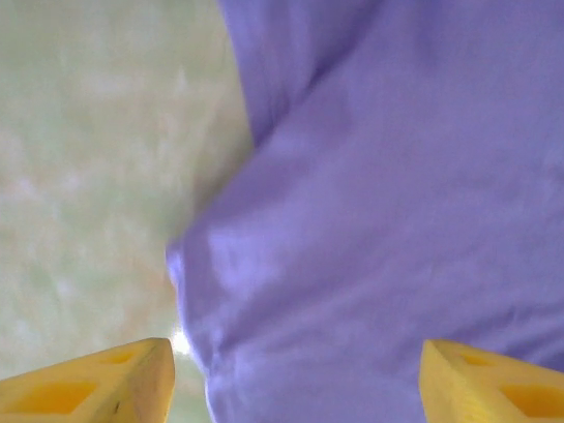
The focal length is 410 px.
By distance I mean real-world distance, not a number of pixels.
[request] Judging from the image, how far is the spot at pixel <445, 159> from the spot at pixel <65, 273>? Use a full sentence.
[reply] A string stretched from the spot at pixel <445, 159> to the spot at pixel <65, 273> would measure 0.218 m.
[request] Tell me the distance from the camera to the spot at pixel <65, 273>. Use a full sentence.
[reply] Looking through the camera, the spot at pixel <65, 273> is about 0.228 m away.
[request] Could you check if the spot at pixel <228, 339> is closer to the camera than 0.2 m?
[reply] Nope
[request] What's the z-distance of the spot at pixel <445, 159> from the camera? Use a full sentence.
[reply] From where the picture was taken, the spot at pixel <445, 159> is about 0.216 m away.
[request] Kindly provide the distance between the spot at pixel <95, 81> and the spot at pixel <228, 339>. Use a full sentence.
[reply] The real-world distance between the spot at pixel <95, 81> and the spot at pixel <228, 339> is approximately 0.157 m.
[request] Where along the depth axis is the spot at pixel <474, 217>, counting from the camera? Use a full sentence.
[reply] The distance from the camera to the spot at pixel <474, 217> is 0.223 m.
